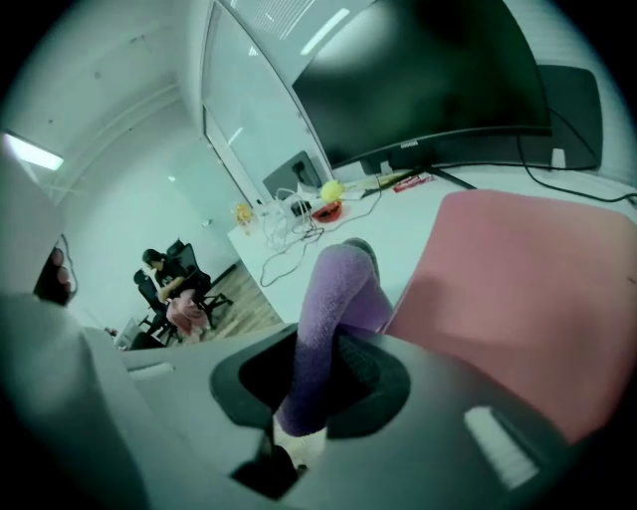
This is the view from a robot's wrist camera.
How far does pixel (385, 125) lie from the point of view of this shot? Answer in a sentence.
Pixel (385, 125) is at a depth of 0.308 metres.

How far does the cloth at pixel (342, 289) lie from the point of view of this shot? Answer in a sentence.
The cloth at pixel (342, 289) is at a depth of 0.091 metres.

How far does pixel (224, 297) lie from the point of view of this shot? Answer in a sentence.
Pixel (224, 297) is at a depth of 2.211 metres.

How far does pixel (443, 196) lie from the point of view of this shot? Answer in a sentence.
Pixel (443, 196) is at a depth of 0.265 metres.

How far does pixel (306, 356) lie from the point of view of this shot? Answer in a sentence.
Pixel (306, 356) is at a depth of 0.084 metres.

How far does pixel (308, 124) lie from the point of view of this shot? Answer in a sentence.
Pixel (308, 124) is at a depth of 0.635 metres.

